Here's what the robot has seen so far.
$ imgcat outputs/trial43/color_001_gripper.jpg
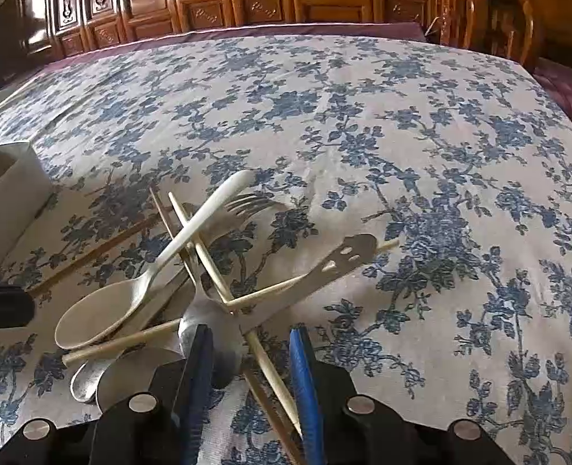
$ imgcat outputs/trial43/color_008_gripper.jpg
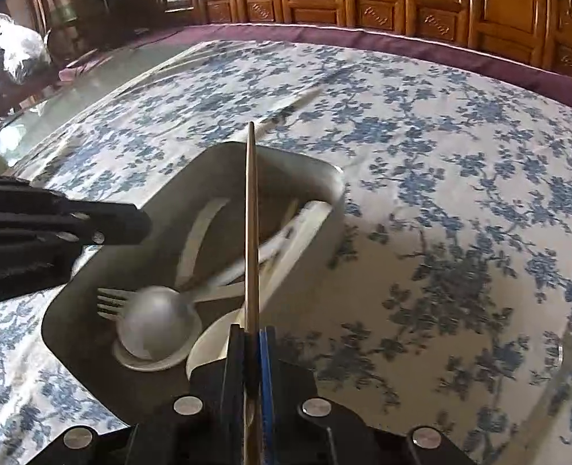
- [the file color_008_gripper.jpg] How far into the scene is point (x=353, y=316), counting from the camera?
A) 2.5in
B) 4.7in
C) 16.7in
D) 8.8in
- D) 8.8in
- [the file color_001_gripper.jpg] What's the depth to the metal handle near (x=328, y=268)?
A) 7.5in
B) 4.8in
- A) 7.5in
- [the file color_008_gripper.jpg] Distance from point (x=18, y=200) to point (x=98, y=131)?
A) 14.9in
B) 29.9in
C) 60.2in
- A) 14.9in
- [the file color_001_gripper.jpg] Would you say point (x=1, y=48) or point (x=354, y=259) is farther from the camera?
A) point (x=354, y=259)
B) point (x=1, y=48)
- B) point (x=1, y=48)
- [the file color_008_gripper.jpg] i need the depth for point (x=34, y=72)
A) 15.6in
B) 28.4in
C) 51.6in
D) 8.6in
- C) 51.6in
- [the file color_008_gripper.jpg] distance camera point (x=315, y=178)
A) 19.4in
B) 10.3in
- B) 10.3in
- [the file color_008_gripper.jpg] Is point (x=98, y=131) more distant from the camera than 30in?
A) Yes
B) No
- B) No
